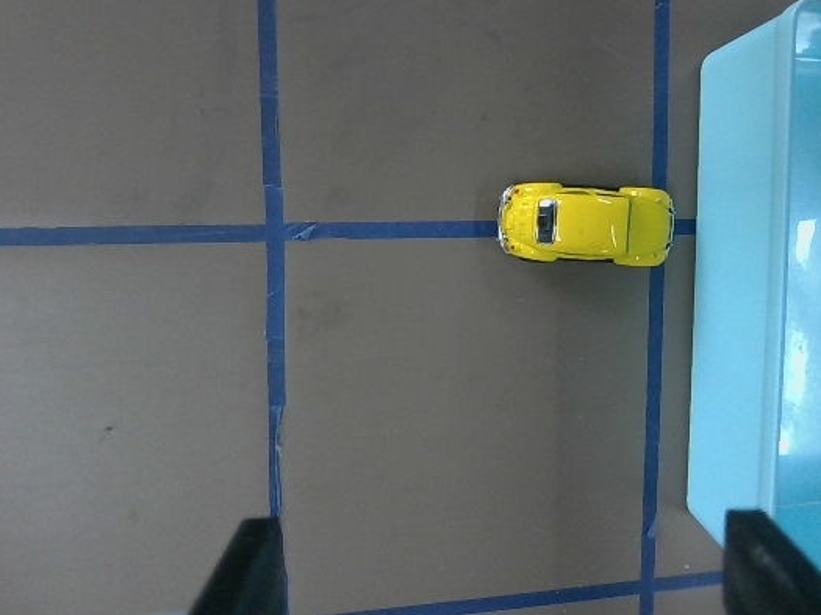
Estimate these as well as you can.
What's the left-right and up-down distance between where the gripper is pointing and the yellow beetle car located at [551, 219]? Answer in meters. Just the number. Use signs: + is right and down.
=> 0.048, -0.061
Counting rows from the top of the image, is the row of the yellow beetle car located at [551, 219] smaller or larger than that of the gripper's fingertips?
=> smaller
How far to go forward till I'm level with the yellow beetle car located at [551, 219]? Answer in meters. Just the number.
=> 0.258
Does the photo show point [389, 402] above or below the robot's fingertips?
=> above
